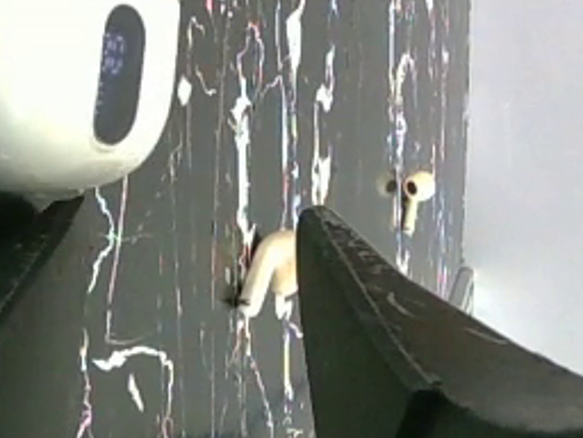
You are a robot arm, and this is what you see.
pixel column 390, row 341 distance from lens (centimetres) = 9
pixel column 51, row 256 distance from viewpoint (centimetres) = 11
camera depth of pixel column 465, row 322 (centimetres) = 10
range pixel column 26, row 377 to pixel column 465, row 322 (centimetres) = 5
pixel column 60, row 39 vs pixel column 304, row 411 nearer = pixel column 60, row 39
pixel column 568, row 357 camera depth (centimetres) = 83
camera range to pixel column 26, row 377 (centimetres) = 9
